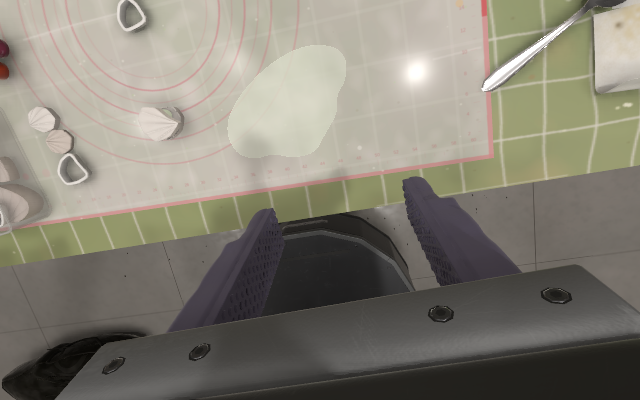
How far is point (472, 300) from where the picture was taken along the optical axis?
0.215ft

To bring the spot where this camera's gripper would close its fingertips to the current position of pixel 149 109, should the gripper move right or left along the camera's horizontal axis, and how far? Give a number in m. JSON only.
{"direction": "left", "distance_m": 0.185}

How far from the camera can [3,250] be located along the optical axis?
433 mm

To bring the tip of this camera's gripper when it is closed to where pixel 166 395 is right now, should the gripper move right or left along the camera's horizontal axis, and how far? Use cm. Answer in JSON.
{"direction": "left", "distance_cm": 4.0}

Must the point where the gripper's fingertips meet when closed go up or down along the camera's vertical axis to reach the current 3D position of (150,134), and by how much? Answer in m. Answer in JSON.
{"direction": "up", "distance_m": 0.075}

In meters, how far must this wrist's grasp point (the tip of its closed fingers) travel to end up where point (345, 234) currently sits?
0.747

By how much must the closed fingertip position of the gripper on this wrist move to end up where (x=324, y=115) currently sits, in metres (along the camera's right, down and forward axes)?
(-0.007, -0.097, 0.169)

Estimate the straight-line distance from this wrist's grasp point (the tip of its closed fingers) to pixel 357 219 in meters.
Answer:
0.900

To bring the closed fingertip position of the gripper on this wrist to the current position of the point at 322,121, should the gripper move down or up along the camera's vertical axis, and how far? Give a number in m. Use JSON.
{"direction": "up", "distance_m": 0.091}

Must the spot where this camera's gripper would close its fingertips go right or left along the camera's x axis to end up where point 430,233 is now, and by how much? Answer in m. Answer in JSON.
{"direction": "right", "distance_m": 0.029}

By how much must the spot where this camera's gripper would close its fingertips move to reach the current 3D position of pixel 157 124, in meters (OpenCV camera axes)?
(-0.178, -0.085, 0.158)

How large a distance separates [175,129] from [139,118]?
38mm

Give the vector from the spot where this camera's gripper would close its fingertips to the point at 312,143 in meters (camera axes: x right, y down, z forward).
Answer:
(-0.020, -0.069, 0.178)

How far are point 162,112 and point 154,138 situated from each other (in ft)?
0.093

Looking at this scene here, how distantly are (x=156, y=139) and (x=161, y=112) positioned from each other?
2.8 cm

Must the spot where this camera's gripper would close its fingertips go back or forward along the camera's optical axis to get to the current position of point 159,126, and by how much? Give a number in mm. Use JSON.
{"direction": "forward", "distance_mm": 159}

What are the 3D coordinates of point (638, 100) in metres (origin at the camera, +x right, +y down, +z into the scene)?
(0.311, -0.097, 0.326)

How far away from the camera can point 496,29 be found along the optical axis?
1.051ft

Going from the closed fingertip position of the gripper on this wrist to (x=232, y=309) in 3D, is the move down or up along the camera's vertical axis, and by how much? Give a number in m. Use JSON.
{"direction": "down", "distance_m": 0.029}

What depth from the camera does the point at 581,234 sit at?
1.118 metres
